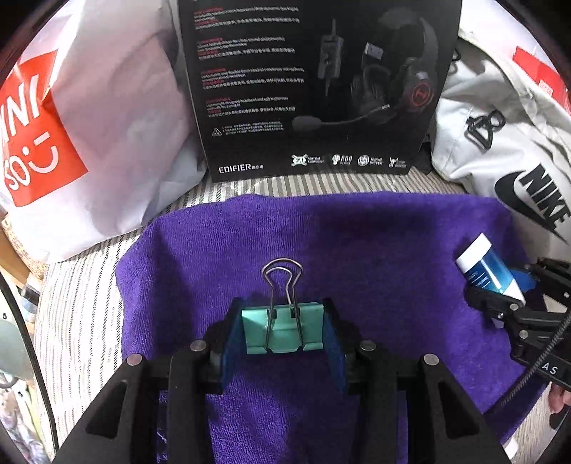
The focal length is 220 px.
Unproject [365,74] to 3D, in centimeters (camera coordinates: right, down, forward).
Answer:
(6.1, -12.7, 11.5)

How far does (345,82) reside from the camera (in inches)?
4.80

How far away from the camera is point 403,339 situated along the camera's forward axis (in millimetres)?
117

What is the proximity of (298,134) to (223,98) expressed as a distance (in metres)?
0.066

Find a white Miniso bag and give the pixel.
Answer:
[89,125]

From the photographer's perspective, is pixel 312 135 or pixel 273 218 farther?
pixel 312 135

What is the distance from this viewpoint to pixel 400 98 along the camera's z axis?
0.130 meters

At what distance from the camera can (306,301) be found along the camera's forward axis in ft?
0.432

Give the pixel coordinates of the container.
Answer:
[489,267]

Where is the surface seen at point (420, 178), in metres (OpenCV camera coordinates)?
(0.163, -0.081, 0.211)

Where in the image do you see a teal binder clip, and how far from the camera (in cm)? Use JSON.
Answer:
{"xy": [284, 330], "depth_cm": 10.7}

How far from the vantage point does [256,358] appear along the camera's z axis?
0.112 meters

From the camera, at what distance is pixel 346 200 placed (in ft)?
0.443

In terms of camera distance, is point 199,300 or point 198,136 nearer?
point 199,300

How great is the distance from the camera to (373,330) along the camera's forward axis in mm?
121

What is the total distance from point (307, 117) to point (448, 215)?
14.3 centimetres

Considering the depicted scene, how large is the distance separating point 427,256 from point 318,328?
110mm

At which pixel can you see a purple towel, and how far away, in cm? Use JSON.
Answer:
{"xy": [321, 232], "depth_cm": 14.2}

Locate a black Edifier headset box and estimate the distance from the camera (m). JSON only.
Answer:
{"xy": [314, 85], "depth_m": 0.124}

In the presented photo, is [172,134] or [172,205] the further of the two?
[172,205]

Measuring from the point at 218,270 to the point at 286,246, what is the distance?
4.6cm

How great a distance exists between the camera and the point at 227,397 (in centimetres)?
9.9
